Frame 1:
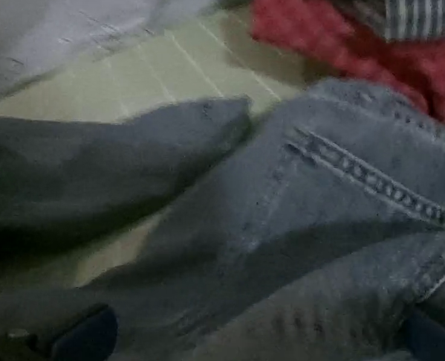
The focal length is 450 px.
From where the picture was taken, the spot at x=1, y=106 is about 40.9 cm away.
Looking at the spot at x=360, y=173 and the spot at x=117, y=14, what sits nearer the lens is the spot at x=360, y=173.
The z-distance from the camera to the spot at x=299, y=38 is 27.2 cm.
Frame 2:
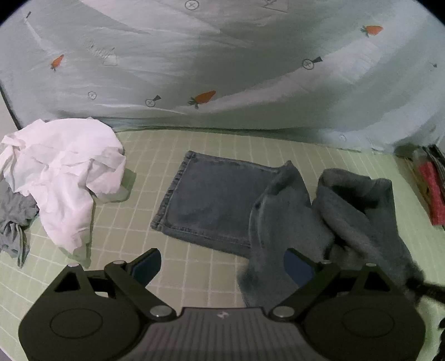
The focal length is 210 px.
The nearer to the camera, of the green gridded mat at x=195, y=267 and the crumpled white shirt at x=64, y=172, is the green gridded mat.
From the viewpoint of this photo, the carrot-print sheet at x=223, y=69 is 39.6 cm away.
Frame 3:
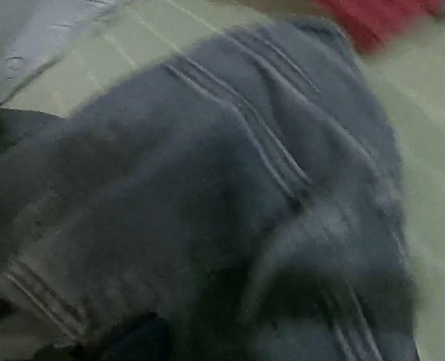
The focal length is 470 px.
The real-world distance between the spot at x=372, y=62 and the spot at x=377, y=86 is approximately 2.6 cm.
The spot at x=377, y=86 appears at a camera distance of 28.6 cm.
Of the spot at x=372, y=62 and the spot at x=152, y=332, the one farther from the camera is the spot at x=372, y=62.
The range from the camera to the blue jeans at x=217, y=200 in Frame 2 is 37.4 cm.
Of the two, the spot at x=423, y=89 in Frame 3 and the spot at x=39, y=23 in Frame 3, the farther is the spot at x=39, y=23 in Frame 3.
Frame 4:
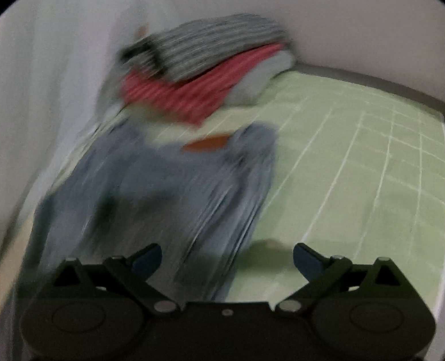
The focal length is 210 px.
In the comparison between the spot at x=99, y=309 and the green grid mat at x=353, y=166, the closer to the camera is the spot at x=99, y=309.
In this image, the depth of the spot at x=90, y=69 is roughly 37.5 cm.
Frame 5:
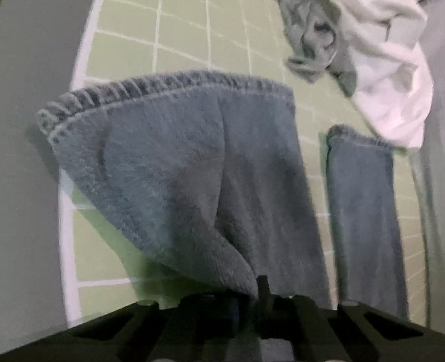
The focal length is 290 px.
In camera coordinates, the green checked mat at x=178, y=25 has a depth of 20.8 cm.
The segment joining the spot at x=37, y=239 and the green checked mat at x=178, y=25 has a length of 18.2 cm.
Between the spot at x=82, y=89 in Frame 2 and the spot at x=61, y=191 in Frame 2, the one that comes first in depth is the spot at x=61, y=191 in Frame 2.
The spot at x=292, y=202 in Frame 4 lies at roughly 18.9 cm from the camera.
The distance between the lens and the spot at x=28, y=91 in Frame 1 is 42.2 cm.
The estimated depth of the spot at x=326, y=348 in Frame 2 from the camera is 3.9 cm.
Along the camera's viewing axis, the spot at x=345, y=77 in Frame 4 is 32.6 cm out.
